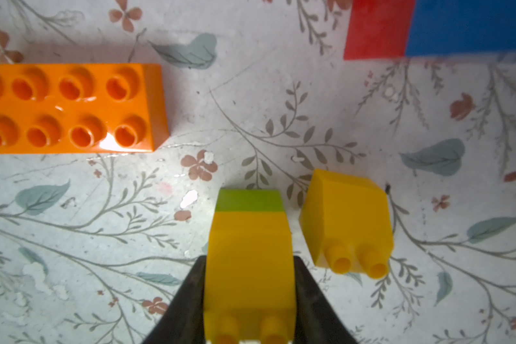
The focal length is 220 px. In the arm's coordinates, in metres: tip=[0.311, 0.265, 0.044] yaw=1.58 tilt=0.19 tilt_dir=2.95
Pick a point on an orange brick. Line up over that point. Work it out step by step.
Orange brick: pixel (48, 109)
Where the gripper would land: (250, 270)
Error right in the picture ≈ -0.074 m
Error up in the picture ≈ 0.066 m
Picture right, in the arm's axes = (cos(yaw), sin(yaw)) = (cos(1.58), sin(1.58)) = (-0.009, 1.000)
Picture up, in the arm's axes = (-sin(yaw), cos(yaw)) = (-1.000, -0.009)
Move = error right × picture right + error up × picture up = -0.074 × (-0.009, 1.000) + 0.066 × (-1.000, -0.009) = (-0.065, -0.075) m
Goal = tip + move = (0.311, 0.265) + (-0.065, -0.075) = (0.246, 0.190) m
Distance to move = √((-0.065)² + (-0.075)²) = 0.099 m
Lined up already (within 0.02 m)? 0.099 ≥ 0.02, so no
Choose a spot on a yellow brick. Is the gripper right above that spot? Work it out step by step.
Yellow brick: pixel (345, 223)
Where the gripper would land: (250, 270)
Error right in the picture ≈ 0.041 m
Error up in the picture ≈ 0.021 m
Picture right, in the arm's axes = (cos(yaw), sin(yaw)) = (cos(1.58), sin(1.58)) = (-0.009, 1.000)
Picture up, in the arm's axes = (-sin(yaw), cos(yaw)) = (-1.000, -0.009)
Move = error right × picture right + error up × picture up = 0.041 × (-0.009, 1.000) + 0.021 × (-1.000, -0.009) = (-0.021, 0.041) m
Goal = tip + move = (0.311, 0.265) + (-0.021, 0.041) = (0.290, 0.306) m
Distance to move = √((-0.021)² + 0.041²) = 0.046 m
Lined up (within 0.02 m)? 0.046 ≥ 0.02, so no
